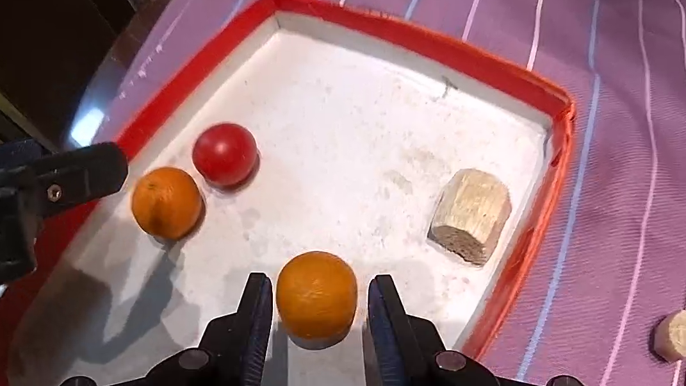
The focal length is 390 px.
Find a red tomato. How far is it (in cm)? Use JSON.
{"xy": [225, 154], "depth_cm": 18.5}
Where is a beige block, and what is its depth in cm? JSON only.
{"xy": [470, 215], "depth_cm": 14.4}
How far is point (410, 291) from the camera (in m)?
0.157
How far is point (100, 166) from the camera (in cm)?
11.9
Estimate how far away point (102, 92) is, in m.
0.330
